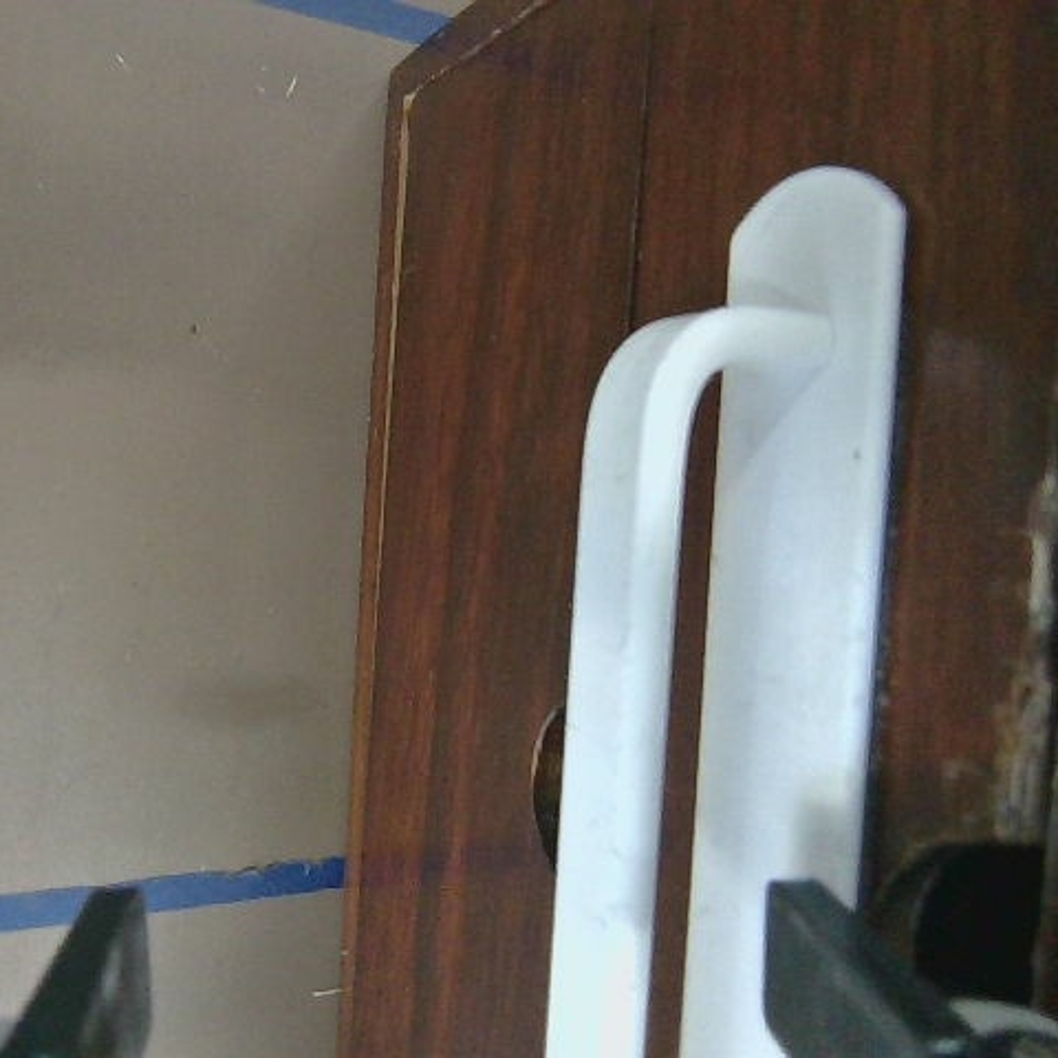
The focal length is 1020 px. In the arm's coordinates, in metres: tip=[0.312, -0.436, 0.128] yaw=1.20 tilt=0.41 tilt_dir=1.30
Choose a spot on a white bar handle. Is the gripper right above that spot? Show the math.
White bar handle: pixel (803, 336)
Going straight down, the gripper lands at: (451, 905)
Error right in the image ~ 0.034 m
Error up in the image ~ 0.085 m
Image right, in the arm's axes = (cos(yaw), sin(yaw)) = (cos(1.20), sin(1.20)) = (0.362, 0.932)
Image up, in the arm's axes = (-sin(yaw), cos(yaw)) = (-0.932, 0.362)
Move = error right * image right + error up * image up = 0.034 * (0.362, 0.932) + 0.085 * (-0.932, 0.362) = (-0.067, 0.062) m
Target = tip + move = (0.312, -0.436) + (-0.067, 0.062) = (0.245, -0.374) m
Distance to move = sqrt((-0.067)**2 + 0.062**2) = 0.091 m
Lined up (within 0.02 m)? 0.091 >= 0.02, so no
